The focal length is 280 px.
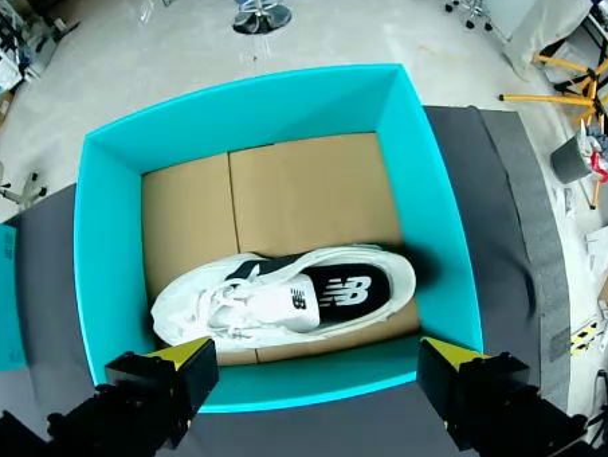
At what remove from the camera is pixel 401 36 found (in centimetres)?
140.2

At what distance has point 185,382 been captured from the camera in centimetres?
7.8

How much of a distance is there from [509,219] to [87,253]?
1.845ft

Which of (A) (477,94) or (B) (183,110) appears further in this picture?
(A) (477,94)

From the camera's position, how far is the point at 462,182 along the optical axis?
1.206 ft

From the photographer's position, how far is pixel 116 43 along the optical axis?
151.7 cm

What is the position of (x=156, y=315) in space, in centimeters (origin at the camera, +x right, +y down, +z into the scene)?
(-17.0, 9.7, 28.1)

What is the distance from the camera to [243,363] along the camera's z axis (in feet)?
1.048

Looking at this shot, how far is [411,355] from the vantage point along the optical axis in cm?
23.9

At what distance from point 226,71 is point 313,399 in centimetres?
160.6

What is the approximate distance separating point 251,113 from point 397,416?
1.394 feet

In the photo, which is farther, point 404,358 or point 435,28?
point 435,28

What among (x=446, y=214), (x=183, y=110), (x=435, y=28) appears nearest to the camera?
(x=446, y=214)

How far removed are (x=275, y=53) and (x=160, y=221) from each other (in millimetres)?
1419

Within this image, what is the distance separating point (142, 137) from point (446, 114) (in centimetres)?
44.3

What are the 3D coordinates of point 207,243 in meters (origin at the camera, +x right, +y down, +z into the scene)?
(-0.126, 0.019, 0.353)

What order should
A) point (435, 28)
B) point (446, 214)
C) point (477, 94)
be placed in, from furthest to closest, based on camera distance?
1. point (435, 28)
2. point (477, 94)
3. point (446, 214)

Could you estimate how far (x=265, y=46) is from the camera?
4.589 ft

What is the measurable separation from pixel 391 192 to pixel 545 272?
0.306 m

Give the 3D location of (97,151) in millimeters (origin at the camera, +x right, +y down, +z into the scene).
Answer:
(-250, -95, 265)

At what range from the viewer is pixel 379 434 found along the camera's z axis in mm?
299

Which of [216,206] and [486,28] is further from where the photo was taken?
[486,28]

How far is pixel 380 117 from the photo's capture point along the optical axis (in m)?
0.342
